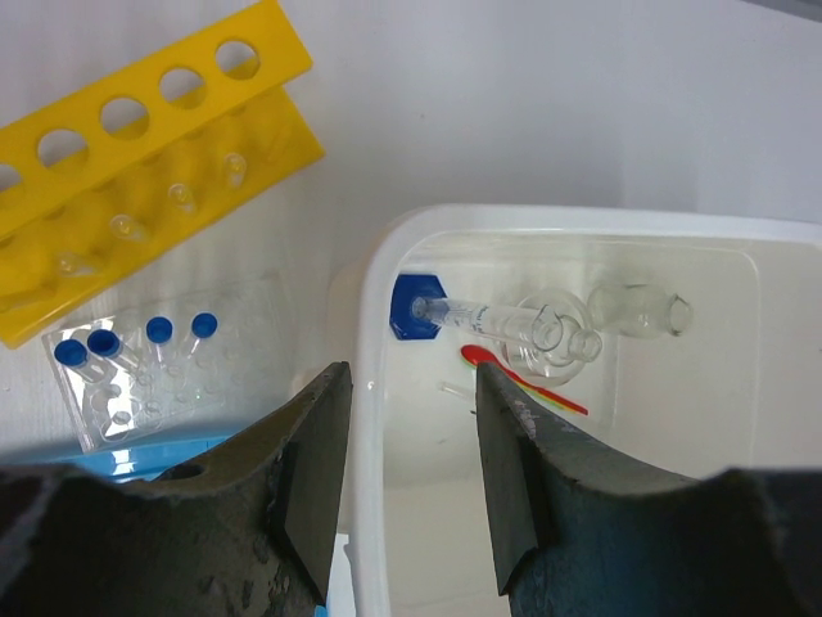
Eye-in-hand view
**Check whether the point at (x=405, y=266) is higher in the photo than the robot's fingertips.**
yes

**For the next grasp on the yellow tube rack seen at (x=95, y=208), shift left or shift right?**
left

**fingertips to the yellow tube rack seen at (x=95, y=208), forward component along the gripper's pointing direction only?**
around 0.162 meters

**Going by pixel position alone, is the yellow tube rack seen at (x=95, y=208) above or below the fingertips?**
above

